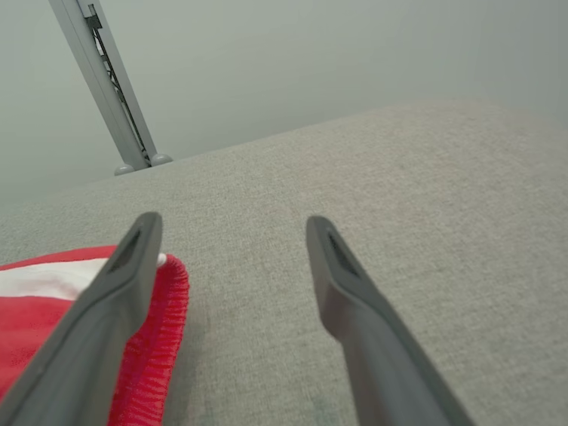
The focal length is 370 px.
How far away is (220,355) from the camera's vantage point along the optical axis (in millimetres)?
174

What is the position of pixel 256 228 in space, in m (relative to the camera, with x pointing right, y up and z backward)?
(-0.019, -0.010, -0.246)

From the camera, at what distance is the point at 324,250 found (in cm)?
9.3

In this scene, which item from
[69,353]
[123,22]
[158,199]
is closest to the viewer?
[69,353]

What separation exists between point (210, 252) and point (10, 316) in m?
0.131

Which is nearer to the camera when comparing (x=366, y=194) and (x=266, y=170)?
(x=366, y=194)

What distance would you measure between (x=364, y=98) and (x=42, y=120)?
54.7cm

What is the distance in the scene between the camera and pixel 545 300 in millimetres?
183

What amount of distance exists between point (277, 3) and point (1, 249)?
491 mm

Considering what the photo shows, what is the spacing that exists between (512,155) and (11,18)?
632 mm

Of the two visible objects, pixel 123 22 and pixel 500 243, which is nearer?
pixel 500 243

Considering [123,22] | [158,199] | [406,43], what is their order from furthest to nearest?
[406,43], [123,22], [158,199]

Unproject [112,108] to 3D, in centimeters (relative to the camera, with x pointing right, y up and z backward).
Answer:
(-28.7, 17.4, -57.9)

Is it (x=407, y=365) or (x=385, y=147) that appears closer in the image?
(x=407, y=365)

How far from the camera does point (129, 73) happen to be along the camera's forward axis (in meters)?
0.555

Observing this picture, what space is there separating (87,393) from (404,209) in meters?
0.216

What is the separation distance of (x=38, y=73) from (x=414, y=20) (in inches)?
23.39

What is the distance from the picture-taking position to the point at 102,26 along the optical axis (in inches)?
20.05

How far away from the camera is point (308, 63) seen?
60.4 cm

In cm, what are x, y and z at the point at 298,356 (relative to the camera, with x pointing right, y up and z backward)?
(0.6, -6.5, -17.1)

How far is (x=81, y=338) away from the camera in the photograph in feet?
0.214

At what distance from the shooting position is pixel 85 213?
0.299 meters

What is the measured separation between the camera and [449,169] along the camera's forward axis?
0.274 metres
